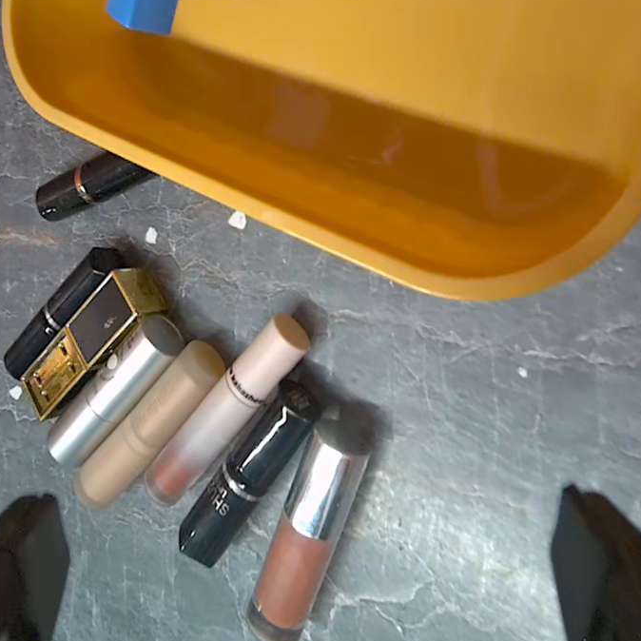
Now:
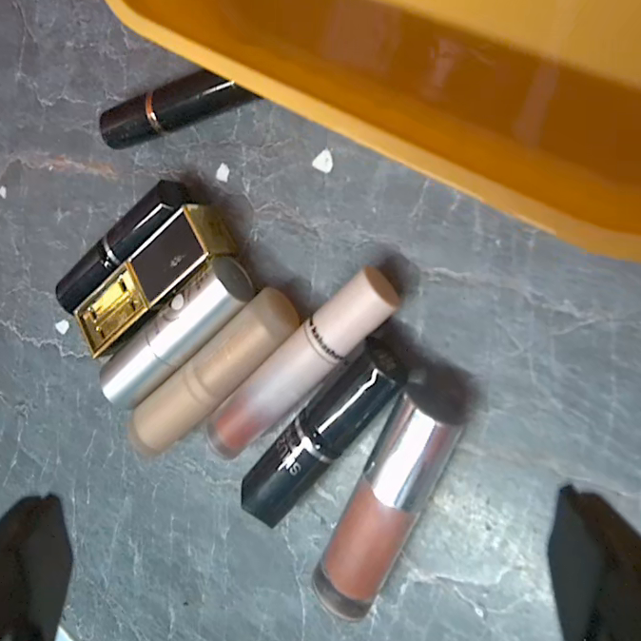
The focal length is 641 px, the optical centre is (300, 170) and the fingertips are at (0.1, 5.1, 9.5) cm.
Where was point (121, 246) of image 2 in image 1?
[60, 312]
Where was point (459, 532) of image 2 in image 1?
[376, 554]
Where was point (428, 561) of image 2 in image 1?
[352, 585]
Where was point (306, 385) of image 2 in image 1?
[231, 430]
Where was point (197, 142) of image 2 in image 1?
[127, 208]
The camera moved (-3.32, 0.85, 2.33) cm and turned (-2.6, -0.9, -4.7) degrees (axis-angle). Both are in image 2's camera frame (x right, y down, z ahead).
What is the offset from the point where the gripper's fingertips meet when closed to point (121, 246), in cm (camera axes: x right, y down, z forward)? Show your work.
Match in image 1: (60, 312)
Lens distortion: small
With the camera's turn undone = (60, 312) rotated by (2.6, 0.9, 4.7) degrees = (64, 262)
Parallax in x = 64 − 121 = -57 px
Pixels from centre = 64 − 300 = -236 px
Depth = (focal length × move right − pixels from centre × move ahead) / parallax = (641 × (-3.32) − (-236) × 2.33) / (-57) = (-2128.12 − (-549.88)) / (-57) = -1578.24 / (-57) = 27.7 cm
Right of the camera ≈ -7.8 cm
Down from the camera ≈ 3.1 cm
From the fingertips = (right, down, depth) − fingertips = (-7.8, 3.1, 27.7) − (0.1, 5.1, 9.5) = (-7.9, -2.0, 18.2) cm
Would the fingertips close on that exact spot? no
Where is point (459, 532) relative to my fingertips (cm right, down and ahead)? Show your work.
Match in image 1: (376, 554)
Lens distortion: small
With the camera's turn undone = (376, 554) rotated by (2.6, 0.9, 4.7) degrees = (354, 521)
Parallax in x = 354 − 459 = -105 px
Pixels from centre = 354 − 300 = 54 px
Depth = (focal length × move right − pixels from centre × move ahead) / parallax = (641 × (-3.32) − 54 × 2.33) / (-105) = (-2128.12 − 125.82) / (-105) = -2253.94 / (-105) = 21.5 cm
Right of the camera ≈ 5.4 cm
Down from the camera ≈ 11.3 cm
From the fingertips = (right, down, depth) − fingertips = (5.4, 11.3, 21.5) − (0.1, 5.1, 9.5) = (5.3, 6.2, 12.0) cm
Would the fingertips close on that exact spot? no
